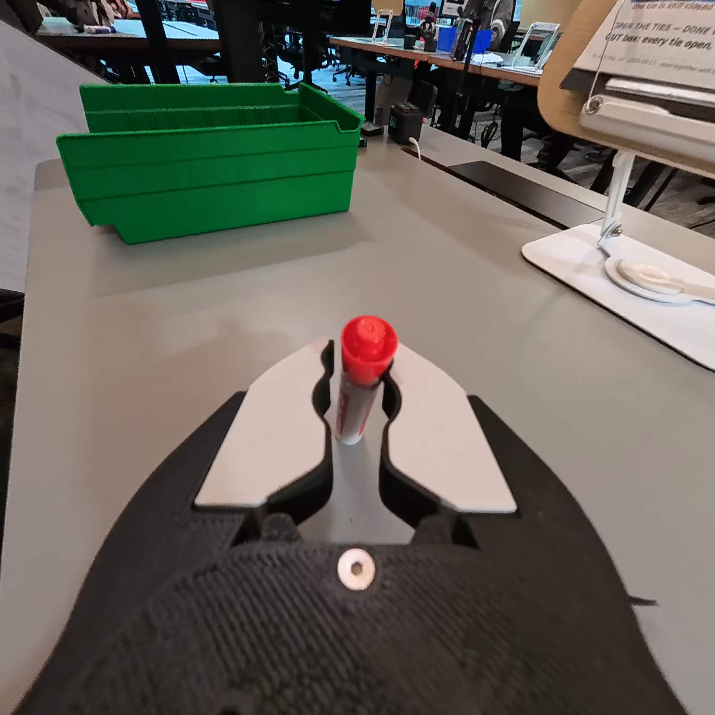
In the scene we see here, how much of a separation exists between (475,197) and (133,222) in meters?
0.452

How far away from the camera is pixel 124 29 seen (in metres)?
1.343

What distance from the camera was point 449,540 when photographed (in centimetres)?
5.8

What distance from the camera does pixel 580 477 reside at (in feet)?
0.618

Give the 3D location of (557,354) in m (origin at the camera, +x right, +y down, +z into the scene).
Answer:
(0.170, -0.002, 0.258)

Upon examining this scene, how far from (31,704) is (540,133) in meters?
2.150

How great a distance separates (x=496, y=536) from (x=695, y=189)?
378.7cm

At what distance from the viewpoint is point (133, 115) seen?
39.5 centimetres

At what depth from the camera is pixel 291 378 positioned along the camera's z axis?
0.102 meters

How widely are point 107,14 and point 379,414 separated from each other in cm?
230.2

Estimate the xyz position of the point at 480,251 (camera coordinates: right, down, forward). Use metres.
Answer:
(0.146, -0.125, 0.363)

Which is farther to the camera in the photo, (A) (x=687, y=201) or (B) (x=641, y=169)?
(A) (x=687, y=201)

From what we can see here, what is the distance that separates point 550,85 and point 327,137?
0.214 m

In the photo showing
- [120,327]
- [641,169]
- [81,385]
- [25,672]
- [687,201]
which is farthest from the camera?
[687,201]

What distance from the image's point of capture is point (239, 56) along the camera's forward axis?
58.0 cm

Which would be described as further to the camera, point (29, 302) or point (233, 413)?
point (29, 302)

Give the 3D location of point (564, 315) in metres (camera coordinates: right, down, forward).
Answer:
(0.200, -0.040, 0.293)

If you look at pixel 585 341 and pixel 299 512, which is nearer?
pixel 299 512

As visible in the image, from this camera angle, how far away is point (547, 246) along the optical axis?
0.371 meters

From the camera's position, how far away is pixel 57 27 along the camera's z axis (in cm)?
132.6

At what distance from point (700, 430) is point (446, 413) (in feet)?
0.834

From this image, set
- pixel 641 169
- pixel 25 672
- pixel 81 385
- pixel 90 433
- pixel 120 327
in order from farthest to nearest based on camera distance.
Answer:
pixel 641 169
pixel 120 327
pixel 81 385
pixel 90 433
pixel 25 672

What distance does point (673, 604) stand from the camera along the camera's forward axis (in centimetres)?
14.9
